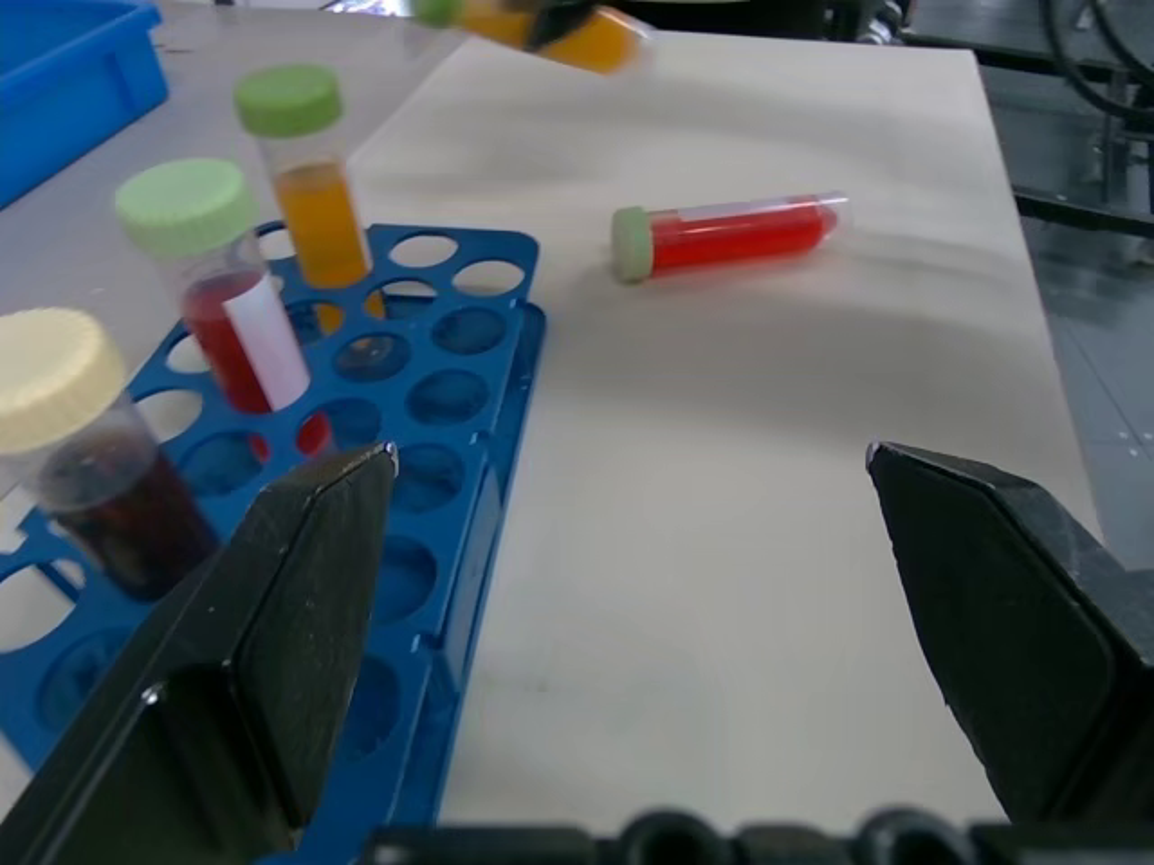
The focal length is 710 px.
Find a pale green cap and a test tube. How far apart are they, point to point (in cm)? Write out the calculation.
Pale green cap: at (183, 208), depth ≈ 18.4 cm
Test tube: at (655, 242), depth ≈ 34.1 cm
Offset in the image plane ≈ 14.5 cm
Depth offset = 34.1 − 18.4 = 15.7 cm
Distance = √(offset in the image plane² + depth offset²) = √(14.5² + 15.7²) = 21.4 cm
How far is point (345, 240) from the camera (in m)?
0.275
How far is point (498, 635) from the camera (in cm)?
22.8
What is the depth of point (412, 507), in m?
0.224
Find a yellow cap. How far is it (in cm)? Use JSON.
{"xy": [62, 368], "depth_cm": 14.3}
